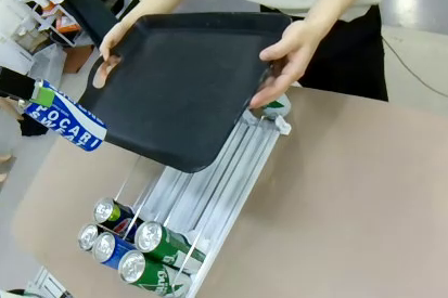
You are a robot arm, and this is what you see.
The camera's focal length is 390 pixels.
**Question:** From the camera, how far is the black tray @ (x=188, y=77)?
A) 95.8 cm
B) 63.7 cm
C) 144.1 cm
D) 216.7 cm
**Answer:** B)

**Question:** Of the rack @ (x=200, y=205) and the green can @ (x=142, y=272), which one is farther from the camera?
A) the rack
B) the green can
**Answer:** A)

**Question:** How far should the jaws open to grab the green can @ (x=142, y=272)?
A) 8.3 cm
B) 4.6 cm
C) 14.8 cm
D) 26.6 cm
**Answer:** B)

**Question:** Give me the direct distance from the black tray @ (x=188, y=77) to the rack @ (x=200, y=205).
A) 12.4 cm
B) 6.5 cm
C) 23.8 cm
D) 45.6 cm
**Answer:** C)

